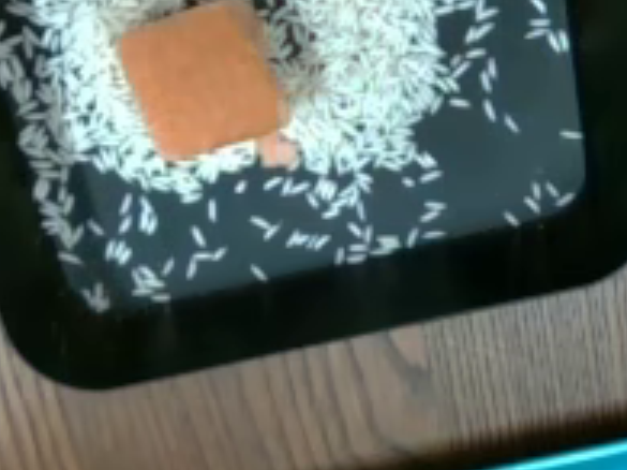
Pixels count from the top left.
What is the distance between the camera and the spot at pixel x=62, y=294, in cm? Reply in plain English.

Looks like 32.8 centimetres.

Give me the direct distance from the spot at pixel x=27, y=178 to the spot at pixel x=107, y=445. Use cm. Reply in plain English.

About 9.1 centimetres apart.

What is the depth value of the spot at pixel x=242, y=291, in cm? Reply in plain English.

Around 33.1 centimetres.

